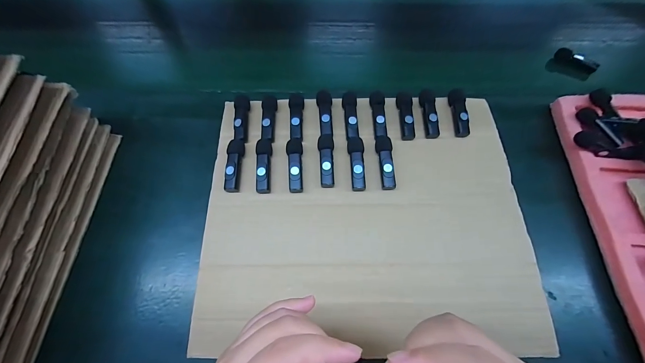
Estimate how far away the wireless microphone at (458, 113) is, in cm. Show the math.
Edges: (455, 88), (462, 137)
True size parallel to the image plane ≈ 6.2 cm
Size in the image = √((462 − 455)² + (137 − 88)²) = 49 px
Focal length ≈ 280 px
Depth = focal length × true size ÷ size in the image = 280 × 6.2 ÷ 49 = 35.4 cm
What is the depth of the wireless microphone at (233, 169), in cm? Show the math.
Edges: (236, 139), (231, 192)
True size parallel to the image plane ≈ 6.3 cm
Size in the image = √((236 − 231)² + (192 − 139)²) = 53 px
Depth = focal length × true size ÷ size in the image = 280 × 6.3 ÷ 53 = 33.3 cm
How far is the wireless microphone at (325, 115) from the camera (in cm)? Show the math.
Edges: (323, 90), (325, 134)
True size parallel to the image plane ≈ 5.6 cm
Size in the image = √((325 − 323)² + (134 − 90)²) = 44 px
Depth = focal length × true size ÷ size in the image = 280 × 5.6 ÷ 44 = 35.6 cm
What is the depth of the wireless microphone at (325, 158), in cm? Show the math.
Edges: (325, 134), (325, 187)
True size parallel to the image plane ≈ 6.3 cm
Size in the image = 187 − 134 = 53 px
Depth = focal length × true size ÷ size in the image = 280 × 6.3 ÷ 53 = 33.3 cm
